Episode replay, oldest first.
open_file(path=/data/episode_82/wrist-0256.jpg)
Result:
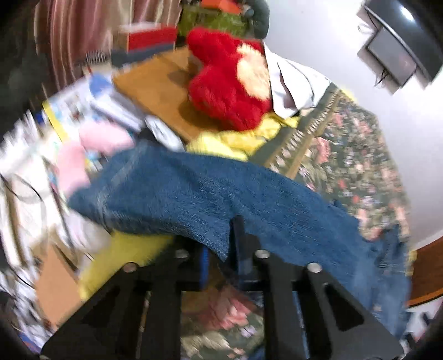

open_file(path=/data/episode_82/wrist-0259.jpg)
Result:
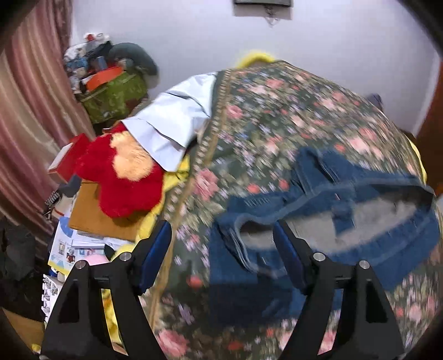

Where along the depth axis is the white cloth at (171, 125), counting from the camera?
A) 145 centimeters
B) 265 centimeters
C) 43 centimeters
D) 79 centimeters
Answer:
C
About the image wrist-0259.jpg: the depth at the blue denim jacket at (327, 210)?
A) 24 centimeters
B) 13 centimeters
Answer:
A
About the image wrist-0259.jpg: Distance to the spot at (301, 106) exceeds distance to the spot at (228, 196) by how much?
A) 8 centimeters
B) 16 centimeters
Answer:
B
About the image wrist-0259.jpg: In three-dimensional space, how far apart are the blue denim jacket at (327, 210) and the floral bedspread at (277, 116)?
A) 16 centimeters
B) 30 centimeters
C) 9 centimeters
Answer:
B
